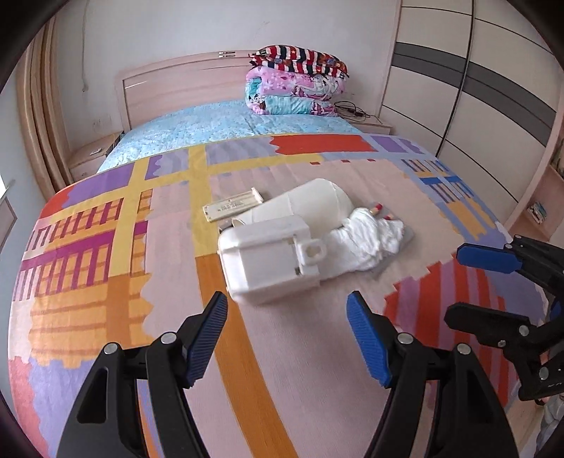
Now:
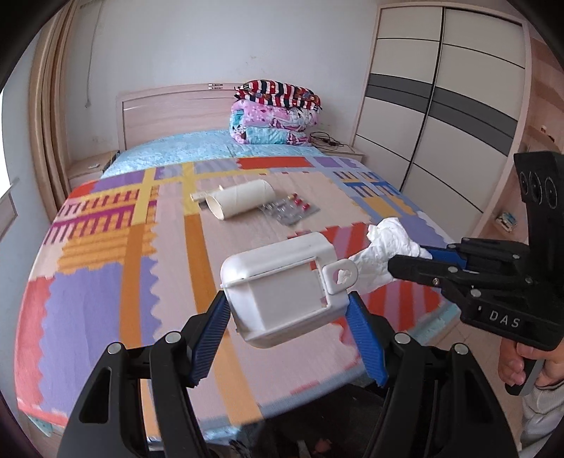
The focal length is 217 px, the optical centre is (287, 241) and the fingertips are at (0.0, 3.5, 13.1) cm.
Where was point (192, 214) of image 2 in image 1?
[210, 253]
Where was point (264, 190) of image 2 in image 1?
[338, 201]
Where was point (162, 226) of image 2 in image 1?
[158, 283]
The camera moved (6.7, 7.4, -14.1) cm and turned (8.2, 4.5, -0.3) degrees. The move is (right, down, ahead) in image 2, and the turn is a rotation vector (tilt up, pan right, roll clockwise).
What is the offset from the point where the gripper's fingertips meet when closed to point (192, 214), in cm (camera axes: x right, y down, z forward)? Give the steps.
Match in image 1: (210, 253)
Lens distortion: small
With the camera's turn undone = (210, 253) rotated by (-8.2, -4.5, 0.3) degrees = (188, 285)
Parallax in y = 285 - 214 = 71 px
Pixels from centre = 285 - 241 = 44 px
Depth = (focal length * move down - pixels from centre * move ahead) / parallax = (217 * 7.4 - 44 * (-14.1)) / 71 = (1605.8 - (-620.4)) / 71 = 2226.2 / 71 = 31.4 cm
Right of the camera: about -14.9 cm
Down from the camera: about -4.2 cm
From the fingertips = (right, down, depth) - fingertips = (-14.9, -4.2, 31.4) - (0.0, 3.5, 13.1) = (-14.9, -7.7, 18.3) cm
Is that point where the fingertips would close? no
